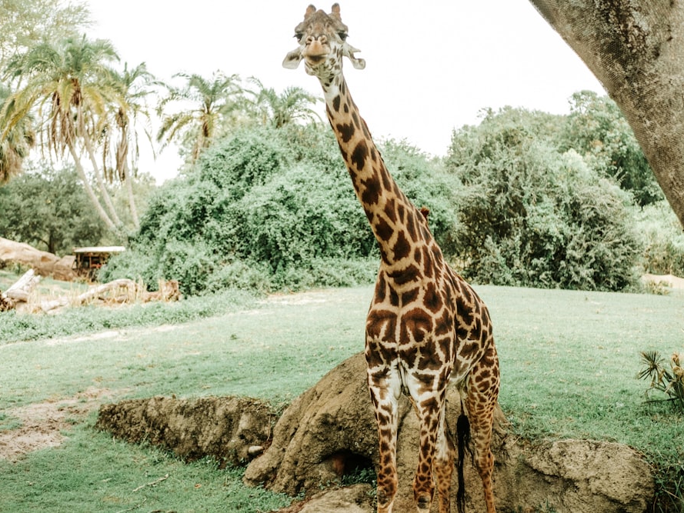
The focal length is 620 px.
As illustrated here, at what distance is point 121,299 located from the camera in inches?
650

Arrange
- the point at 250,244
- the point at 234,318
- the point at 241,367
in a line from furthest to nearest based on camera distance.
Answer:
1. the point at 250,244
2. the point at 234,318
3. the point at 241,367

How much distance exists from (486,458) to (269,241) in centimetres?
1416

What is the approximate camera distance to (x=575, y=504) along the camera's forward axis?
4.55 metres

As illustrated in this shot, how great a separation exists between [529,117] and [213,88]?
1802 cm

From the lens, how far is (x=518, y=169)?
21.2 m

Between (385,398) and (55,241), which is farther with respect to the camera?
(55,241)

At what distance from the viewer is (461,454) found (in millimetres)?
4735

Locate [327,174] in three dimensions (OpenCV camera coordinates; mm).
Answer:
(-466, -2615, 20042)

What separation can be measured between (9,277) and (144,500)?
950 inches

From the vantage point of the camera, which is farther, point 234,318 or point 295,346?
point 234,318

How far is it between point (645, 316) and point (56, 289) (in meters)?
18.3

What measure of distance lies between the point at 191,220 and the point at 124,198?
39256mm

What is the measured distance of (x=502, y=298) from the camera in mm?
15039

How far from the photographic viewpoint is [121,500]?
5380 millimetres

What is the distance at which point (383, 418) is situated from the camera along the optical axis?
3.74m

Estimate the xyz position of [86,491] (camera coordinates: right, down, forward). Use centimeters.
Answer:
(-225, 207, 554)

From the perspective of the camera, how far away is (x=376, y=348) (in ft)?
12.3

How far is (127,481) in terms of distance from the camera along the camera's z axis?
575 centimetres

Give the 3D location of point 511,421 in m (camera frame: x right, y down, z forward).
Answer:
(1.43, 1.39, 5.25)

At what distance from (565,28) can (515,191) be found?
18051 millimetres

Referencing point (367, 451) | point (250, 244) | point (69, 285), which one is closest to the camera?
point (367, 451)
